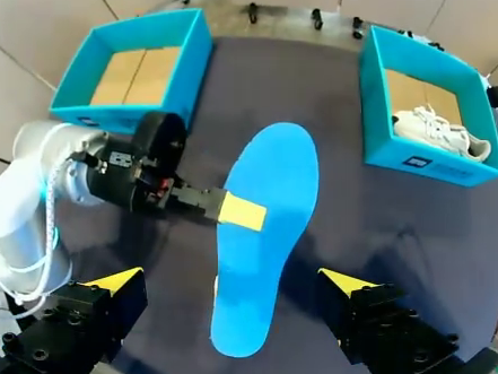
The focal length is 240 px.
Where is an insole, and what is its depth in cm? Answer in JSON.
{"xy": [274, 174], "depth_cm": 22.7}
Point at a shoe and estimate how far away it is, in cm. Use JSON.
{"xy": [420, 125], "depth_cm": 38.6}
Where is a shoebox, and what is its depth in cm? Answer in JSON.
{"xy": [390, 50], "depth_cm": 42.7}
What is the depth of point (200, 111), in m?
0.547
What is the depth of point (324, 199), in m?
0.464
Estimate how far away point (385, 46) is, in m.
0.423
